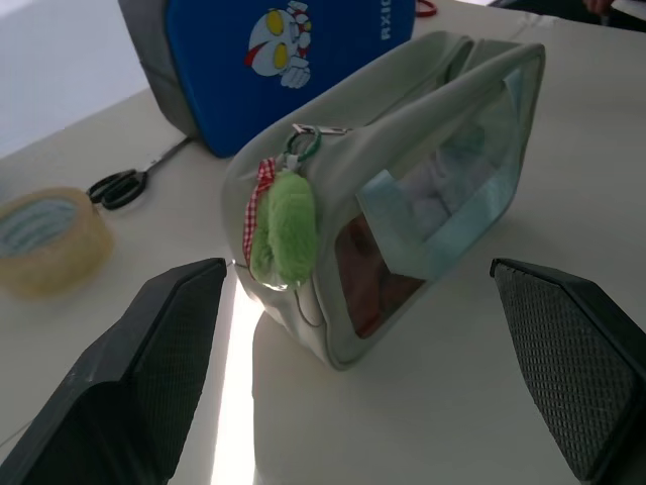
**Please identify which of the red checked bow at (265, 175) and point (227, 468) is nearest the camera. Tell me briefly.**
Closer: the red checked bow at (265, 175)

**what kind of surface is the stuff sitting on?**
a white tabletop

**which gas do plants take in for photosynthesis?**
carbon dioxide

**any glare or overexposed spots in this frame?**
Yes, there's a blown-out bright strip on the table near the bottom left.

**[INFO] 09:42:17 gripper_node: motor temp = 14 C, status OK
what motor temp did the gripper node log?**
14 C

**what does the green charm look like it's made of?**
It looks like soft, fuzzy plush fabric.

